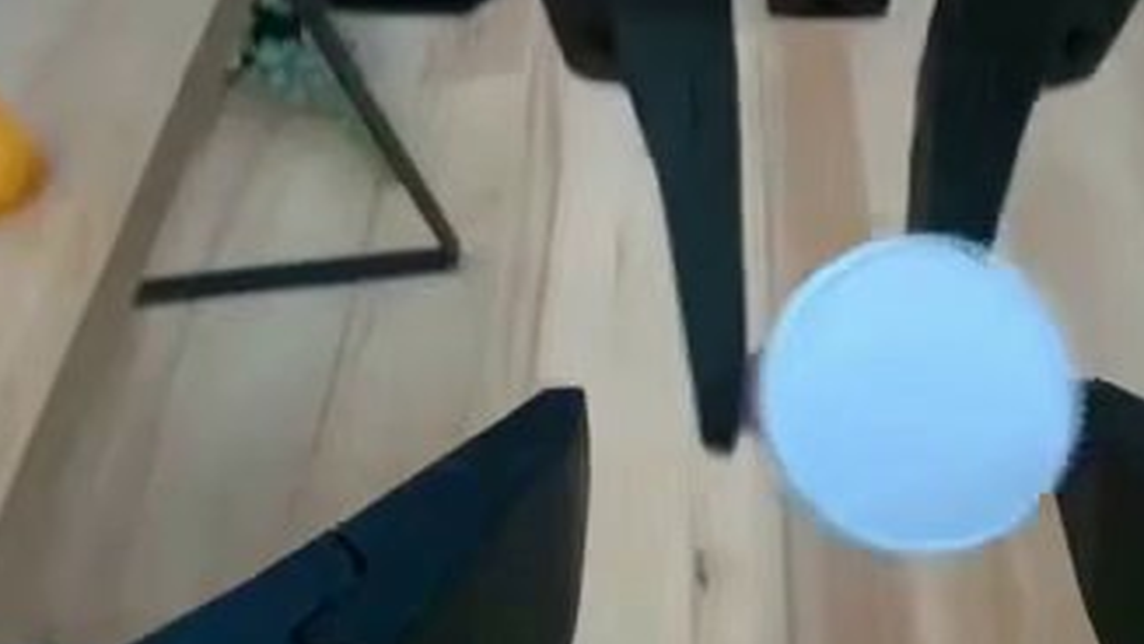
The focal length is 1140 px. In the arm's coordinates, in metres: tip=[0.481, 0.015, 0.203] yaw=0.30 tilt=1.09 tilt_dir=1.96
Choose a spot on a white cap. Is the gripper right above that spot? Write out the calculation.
White cap: pixel (918, 369)
Where the gripper would land: (819, 436)
Error right in the picture ≈ 0.010 m
Error up in the picture ≈ -0.005 m, ignoring height (the point only appears above the landing spot because of the viewpoint)
Picture right, in the arm's axes = (cos(yaw), sin(yaw)) = (cos(0.30), sin(0.30)) = (0.955, 0.296)
Picture up, in the arm's axes = (-sin(yaw), cos(yaw)) = (-0.296, 0.955)
Move = error right × picture right + error up × picture up = 0.010 × (0.955, 0.296) + (-0.005) × (-0.296, 0.955) = (0.011, -0.002) m
Target = tip + move = (0.481, 0.015) + (0.011, -0.002) = (0.492, 0.013) m
Distance to move = √(0.011² + (-0.002)²) = 0.011 m
Lined up (within 0.02 m)? 0.011 < 0.02, so yes
